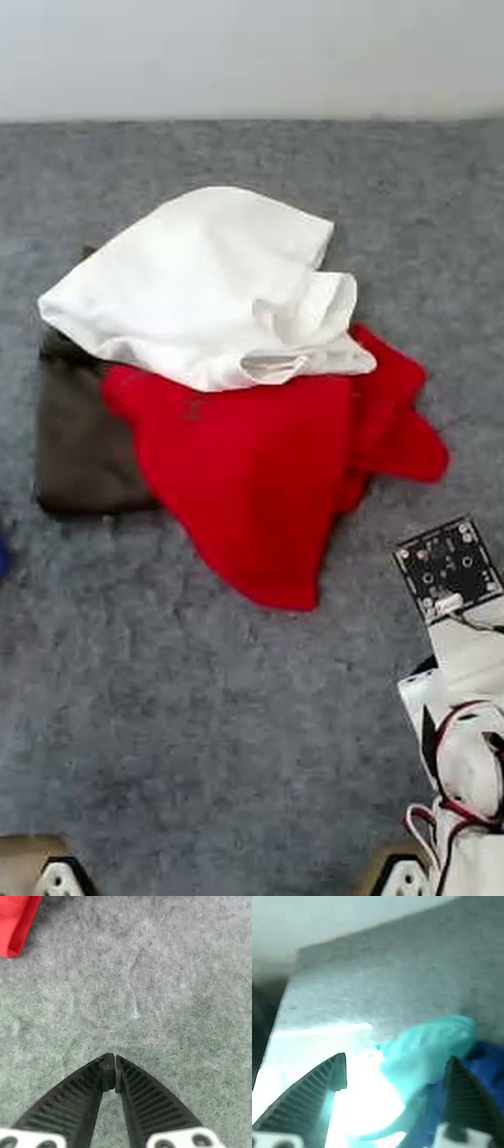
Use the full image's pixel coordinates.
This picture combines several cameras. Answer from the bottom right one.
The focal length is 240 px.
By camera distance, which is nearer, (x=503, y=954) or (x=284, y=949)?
(x=503, y=954)

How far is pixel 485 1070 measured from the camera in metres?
0.272

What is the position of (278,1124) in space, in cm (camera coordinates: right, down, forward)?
(-3.5, 3.6, 8.0)

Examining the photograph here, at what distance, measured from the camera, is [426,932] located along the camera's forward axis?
1.419 feet

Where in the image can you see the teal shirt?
[429, 1048]

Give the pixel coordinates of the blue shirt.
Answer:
(500, 1072)

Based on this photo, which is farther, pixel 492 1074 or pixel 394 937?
pixel 394 937

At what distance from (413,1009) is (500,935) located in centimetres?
16.5

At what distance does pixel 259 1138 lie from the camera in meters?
0.069

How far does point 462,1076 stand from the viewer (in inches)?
4.39

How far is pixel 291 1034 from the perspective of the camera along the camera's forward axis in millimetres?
478

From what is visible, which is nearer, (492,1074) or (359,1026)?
(492,1074)

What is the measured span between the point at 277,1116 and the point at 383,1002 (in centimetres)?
33.4

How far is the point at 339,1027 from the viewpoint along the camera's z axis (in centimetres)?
42.7

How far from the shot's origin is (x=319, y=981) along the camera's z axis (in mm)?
512

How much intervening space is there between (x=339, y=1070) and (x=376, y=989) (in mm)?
319

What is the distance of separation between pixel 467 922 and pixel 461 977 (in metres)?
0.107

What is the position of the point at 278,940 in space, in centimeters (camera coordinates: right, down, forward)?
(-24.9, -20.6, 58.4)

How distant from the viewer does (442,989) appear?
0.368m
